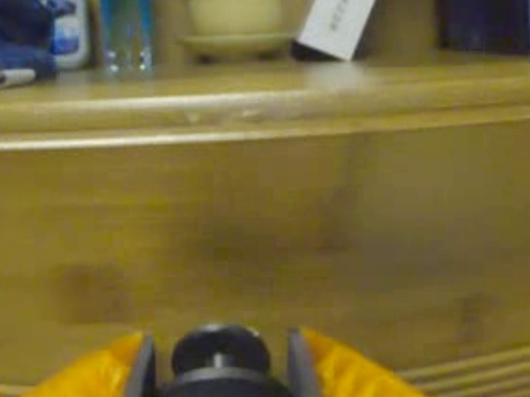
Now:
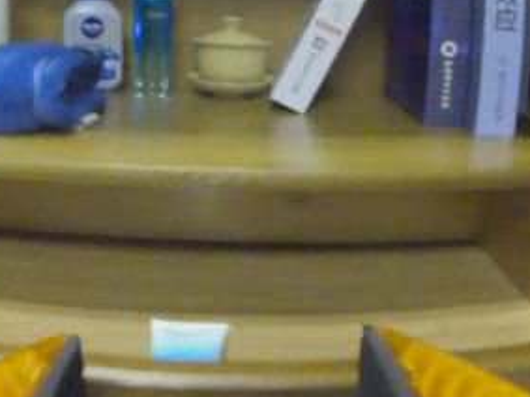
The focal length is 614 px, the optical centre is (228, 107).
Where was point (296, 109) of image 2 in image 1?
[338, 55]
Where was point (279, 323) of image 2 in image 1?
hidden
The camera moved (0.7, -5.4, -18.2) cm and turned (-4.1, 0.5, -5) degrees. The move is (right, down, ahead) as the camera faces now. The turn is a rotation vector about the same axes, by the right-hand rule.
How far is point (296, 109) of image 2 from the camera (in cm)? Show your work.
Same point in image 1: (338, 55)
Lens distortion: too large to triangulate
Depth by eye ≈ 53.2 cm
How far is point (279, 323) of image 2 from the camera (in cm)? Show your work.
Same point in image 1: hidden, so can't triangulate
Depth by eye ≈ 37.5 cm
